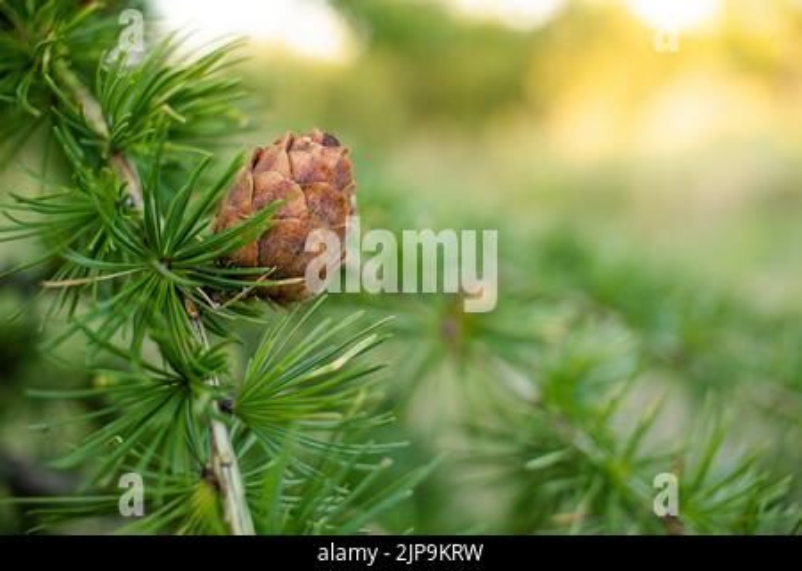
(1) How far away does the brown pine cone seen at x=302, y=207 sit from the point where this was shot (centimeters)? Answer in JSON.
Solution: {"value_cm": 22.8}
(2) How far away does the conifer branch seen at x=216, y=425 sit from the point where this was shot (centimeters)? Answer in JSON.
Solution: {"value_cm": 21.8}
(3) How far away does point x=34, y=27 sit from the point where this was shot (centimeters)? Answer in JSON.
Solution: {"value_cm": 26.2}
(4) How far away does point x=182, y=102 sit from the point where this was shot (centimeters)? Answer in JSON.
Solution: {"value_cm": 26.7}
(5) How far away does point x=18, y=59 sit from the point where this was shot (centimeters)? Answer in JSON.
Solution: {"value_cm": 26.1}
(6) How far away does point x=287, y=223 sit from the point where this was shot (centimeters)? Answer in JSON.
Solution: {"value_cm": 22.7}
